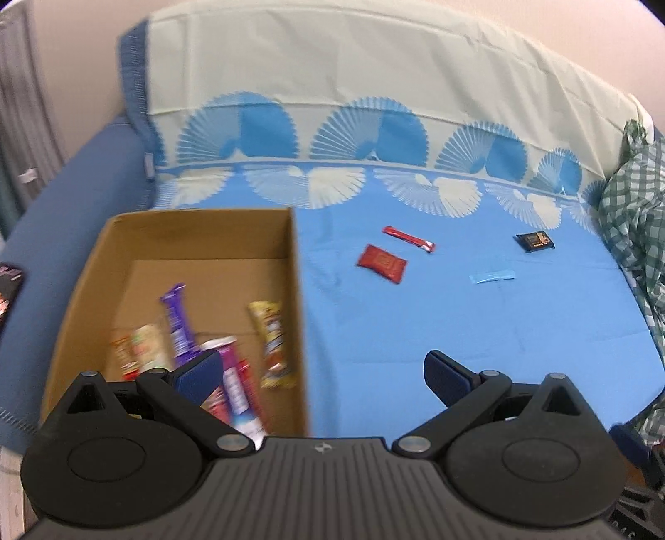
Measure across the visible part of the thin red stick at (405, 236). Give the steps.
Physical span ≈ 10.6 cm
Endpoints: (383, 227), (435, 249)
Apparent span = sqrt((435 - 383)^2 + (249 - 227)^2) = 56 px
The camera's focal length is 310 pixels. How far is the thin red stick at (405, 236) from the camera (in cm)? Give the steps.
Distance = focal length * physical span / apparent span = 310 * 10.6 / 56 = 58.7 cm
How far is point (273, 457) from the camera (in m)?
0.06
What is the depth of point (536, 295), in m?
0.51
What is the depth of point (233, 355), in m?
0.35
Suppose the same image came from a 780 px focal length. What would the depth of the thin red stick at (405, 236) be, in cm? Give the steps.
Distance = focal length * physical span / apparent span = 780 * 10.6 / 56 = 147.6 cm
